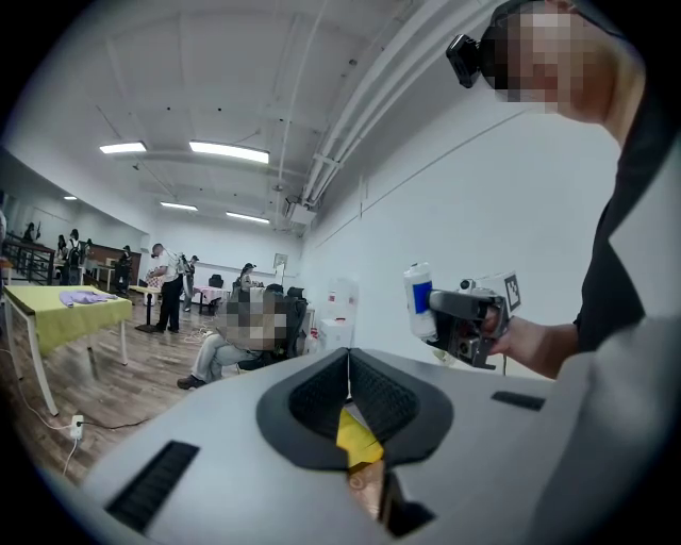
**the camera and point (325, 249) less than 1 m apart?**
No

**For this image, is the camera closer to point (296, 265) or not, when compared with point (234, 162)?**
No

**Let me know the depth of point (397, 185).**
I'd estimate 1.33 m.

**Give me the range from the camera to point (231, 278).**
The camera is 4.67 m from point (231, 278).

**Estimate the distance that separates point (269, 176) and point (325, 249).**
Roughly 2.05 m.

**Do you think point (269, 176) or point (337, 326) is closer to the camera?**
Point (337, 326).

